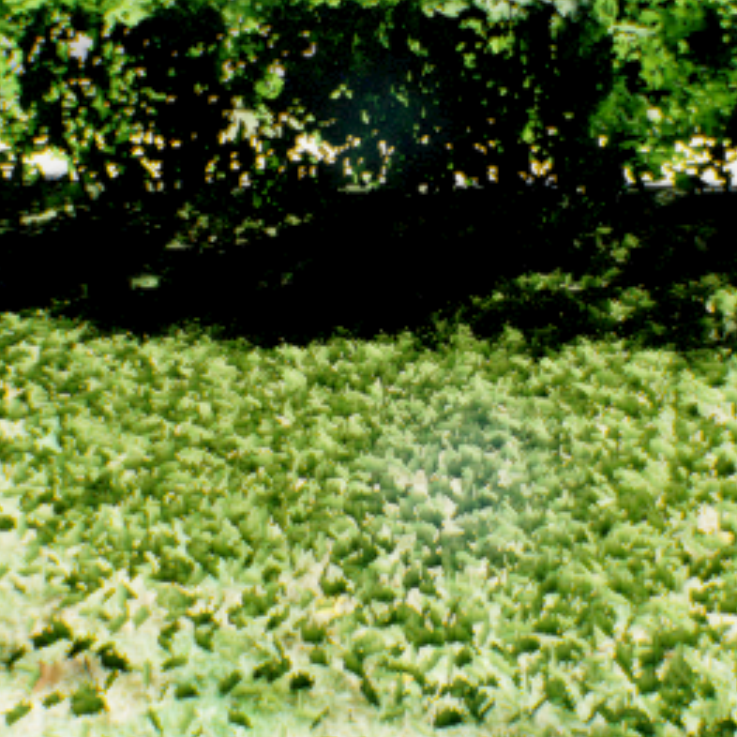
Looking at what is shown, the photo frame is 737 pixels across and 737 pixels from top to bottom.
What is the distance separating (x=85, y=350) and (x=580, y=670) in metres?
3.28

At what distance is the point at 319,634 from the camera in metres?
3.35

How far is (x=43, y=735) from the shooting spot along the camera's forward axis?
315 centimetres

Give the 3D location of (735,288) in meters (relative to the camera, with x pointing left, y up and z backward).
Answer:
(-2.17, 0.48, -5.18)

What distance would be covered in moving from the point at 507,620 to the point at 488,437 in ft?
3.28

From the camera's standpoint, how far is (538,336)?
491 centimetres

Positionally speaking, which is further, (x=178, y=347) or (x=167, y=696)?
(x=178, y=347)

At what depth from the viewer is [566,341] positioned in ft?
15.9

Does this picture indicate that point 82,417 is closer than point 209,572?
No

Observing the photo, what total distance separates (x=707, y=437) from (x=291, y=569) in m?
1.92

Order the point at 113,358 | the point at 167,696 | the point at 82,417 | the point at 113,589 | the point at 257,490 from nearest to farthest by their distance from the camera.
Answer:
the point at 167,696 → the point at 113,589 → the point at 257,490 → the point at 82,417 → the point at 113,358

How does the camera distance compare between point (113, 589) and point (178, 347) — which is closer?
point (113, 589)

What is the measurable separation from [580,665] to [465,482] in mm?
990

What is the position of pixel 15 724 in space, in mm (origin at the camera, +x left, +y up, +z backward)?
(1171, -1170, -3216)

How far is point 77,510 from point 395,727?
1.77 m

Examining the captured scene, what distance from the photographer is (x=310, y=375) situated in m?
4.80

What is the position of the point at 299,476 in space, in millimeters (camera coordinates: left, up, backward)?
(302, -470, -4154)

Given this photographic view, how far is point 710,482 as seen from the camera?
3.78m

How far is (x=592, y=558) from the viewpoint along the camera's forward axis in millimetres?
3531

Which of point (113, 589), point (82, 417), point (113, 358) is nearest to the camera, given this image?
point (113, 589)

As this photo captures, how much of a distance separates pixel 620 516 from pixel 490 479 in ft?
1.92

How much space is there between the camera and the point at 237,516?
3909 mm

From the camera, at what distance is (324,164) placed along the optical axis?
6.08m
